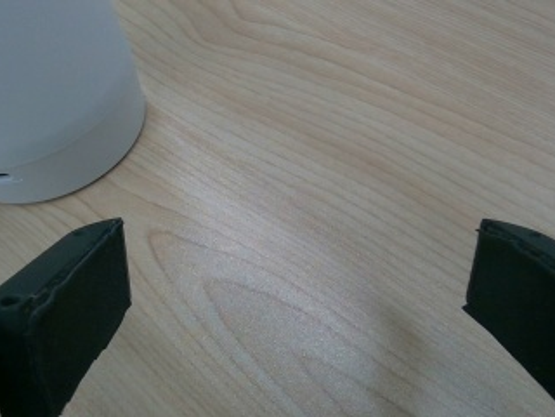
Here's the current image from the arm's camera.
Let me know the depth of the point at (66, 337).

The depth is 2.5 inches.

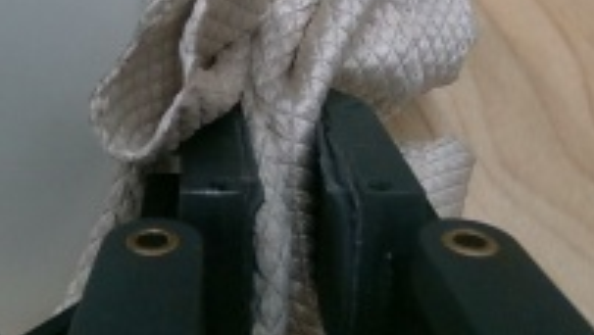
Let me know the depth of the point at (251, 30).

The depth is 3.7 inches.

